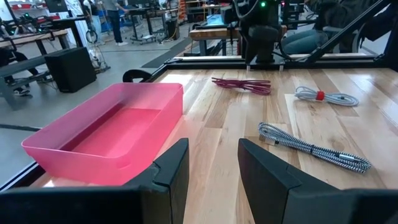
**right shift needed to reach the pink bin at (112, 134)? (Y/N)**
N.

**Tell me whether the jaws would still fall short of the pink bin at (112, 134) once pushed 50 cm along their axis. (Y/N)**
N.

